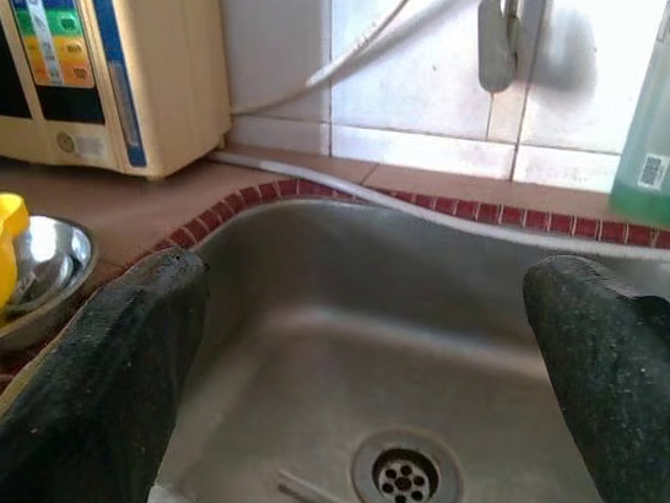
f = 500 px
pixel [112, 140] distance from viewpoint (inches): 16.6
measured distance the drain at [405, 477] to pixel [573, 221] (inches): 10.0
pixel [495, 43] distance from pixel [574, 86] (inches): 4.1
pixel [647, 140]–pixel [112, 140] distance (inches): 17.4
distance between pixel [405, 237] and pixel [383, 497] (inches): 8.5
